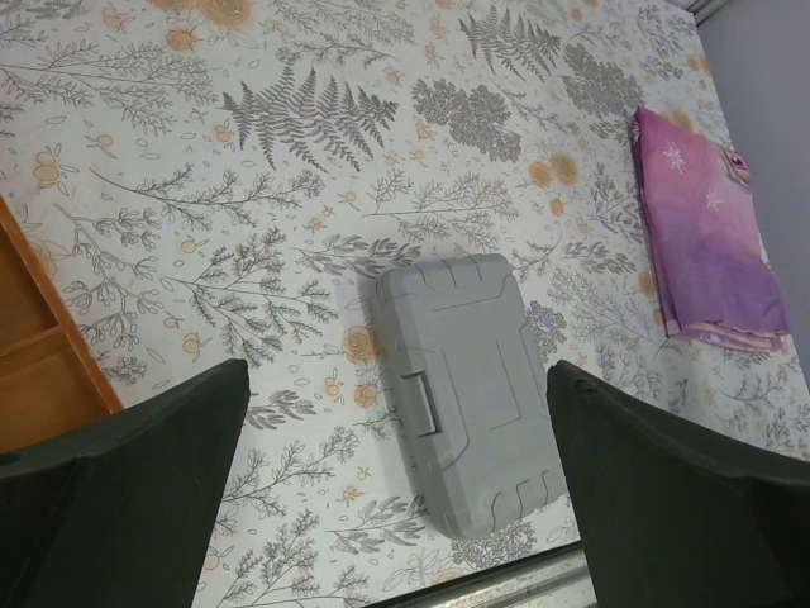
Question: Sideways, where's the case at 465,370 compared to the fingertips?
Answer: Around 45mm right.

Question: What is the depth value of the case at 465,370?
Answer: It's about 355mm away.

